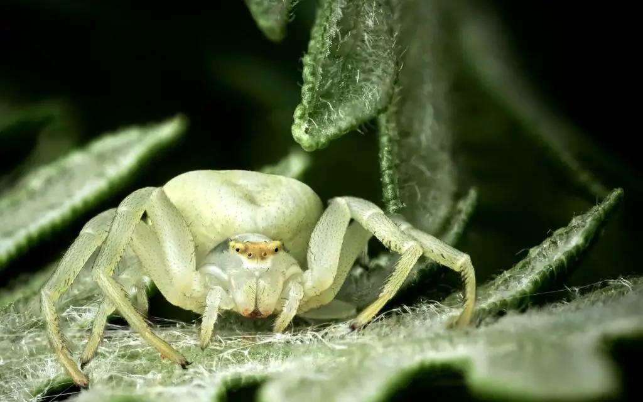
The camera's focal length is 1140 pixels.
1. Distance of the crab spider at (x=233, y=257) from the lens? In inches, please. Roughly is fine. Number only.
2
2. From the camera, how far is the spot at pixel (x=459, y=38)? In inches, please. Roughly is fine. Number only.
2
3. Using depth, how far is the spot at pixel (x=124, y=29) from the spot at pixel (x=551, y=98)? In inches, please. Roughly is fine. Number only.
1
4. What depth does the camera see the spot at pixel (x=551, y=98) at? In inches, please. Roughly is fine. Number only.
2
